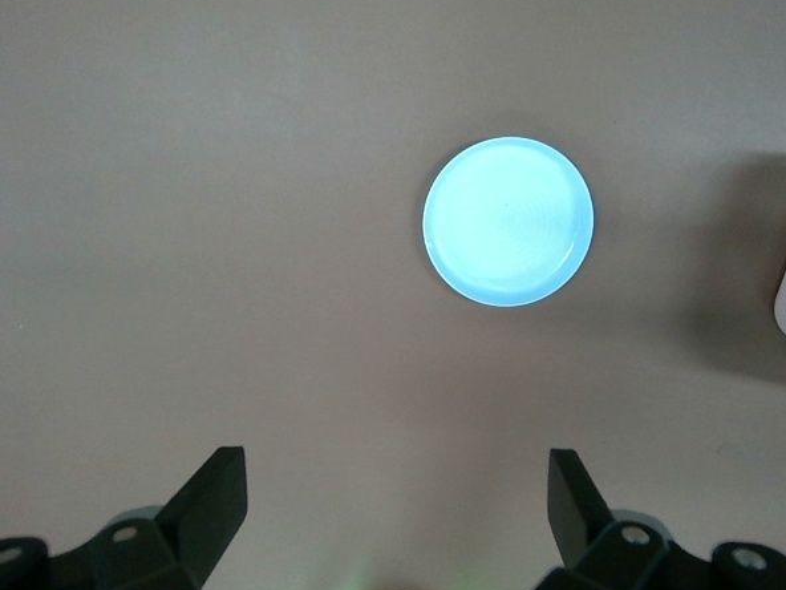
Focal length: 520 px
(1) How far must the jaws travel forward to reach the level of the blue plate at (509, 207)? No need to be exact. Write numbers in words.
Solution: forty-two centimetres
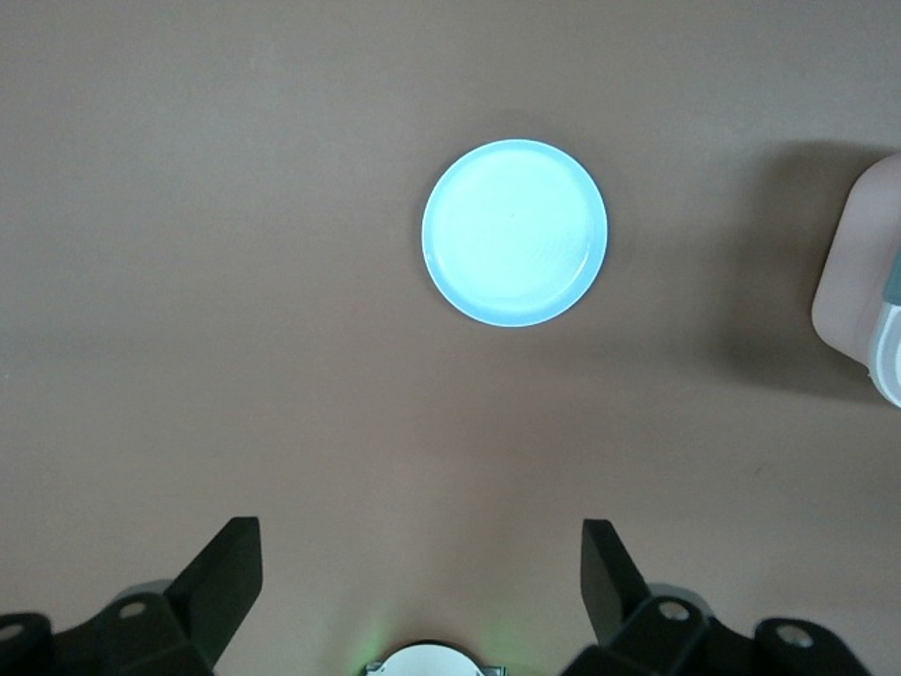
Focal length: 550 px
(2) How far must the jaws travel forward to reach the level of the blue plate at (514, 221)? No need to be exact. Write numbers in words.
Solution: forty centimetres
